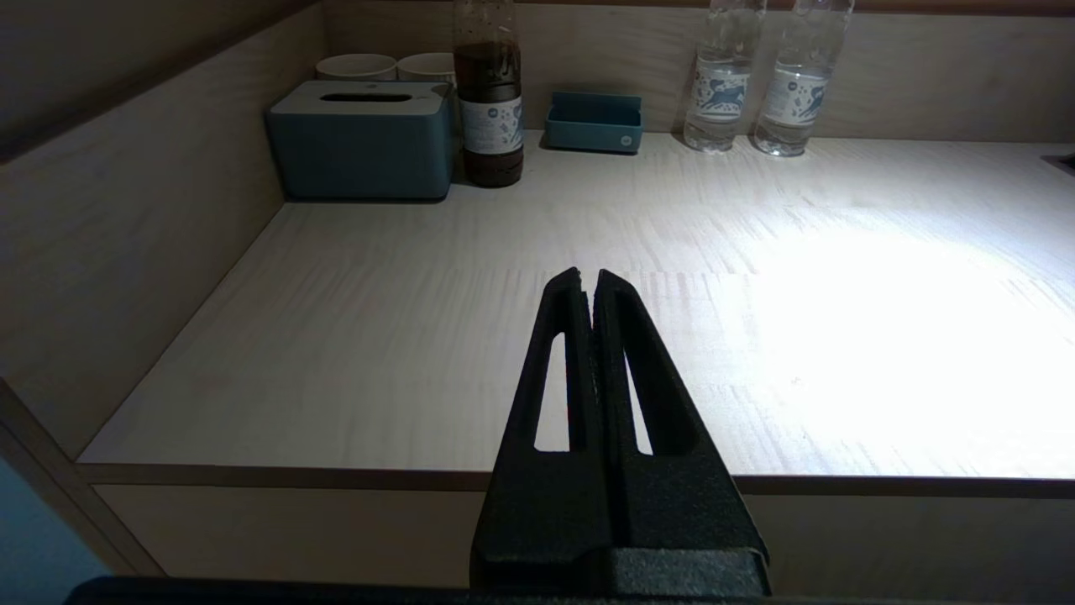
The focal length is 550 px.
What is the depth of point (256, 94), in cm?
49.1
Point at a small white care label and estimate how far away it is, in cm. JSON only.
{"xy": [490, 118], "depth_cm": 53.8}
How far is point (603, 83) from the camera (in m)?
0.68
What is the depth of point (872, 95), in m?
0.69
